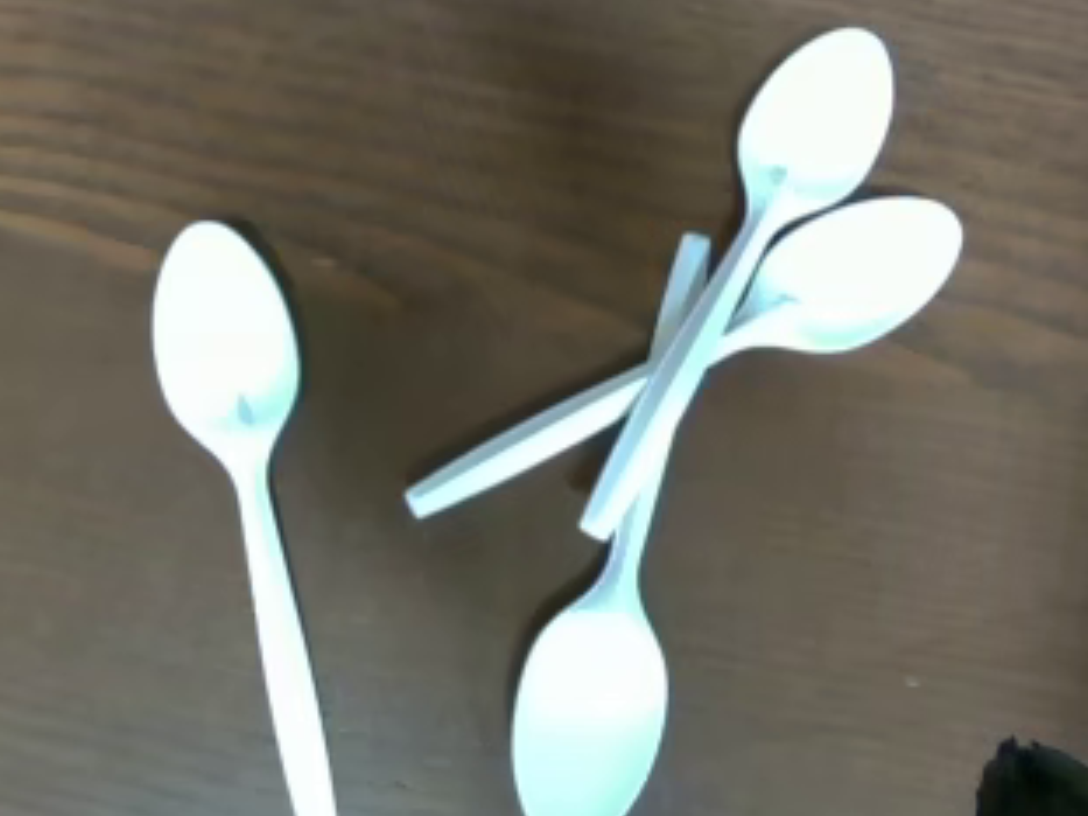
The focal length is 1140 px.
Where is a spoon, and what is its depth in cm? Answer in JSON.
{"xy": [225, 344], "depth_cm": 30.3}
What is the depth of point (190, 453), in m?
0.307
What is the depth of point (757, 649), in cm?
29.6
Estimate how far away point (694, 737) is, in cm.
29.1
